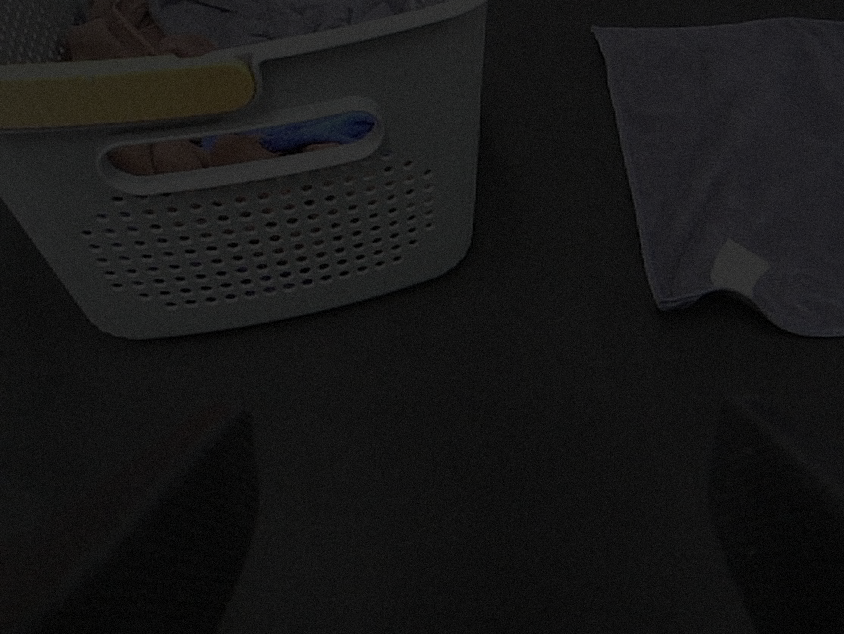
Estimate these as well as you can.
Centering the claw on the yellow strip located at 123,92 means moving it 13.3 centimetres to the left and 2.9 centimetres up.
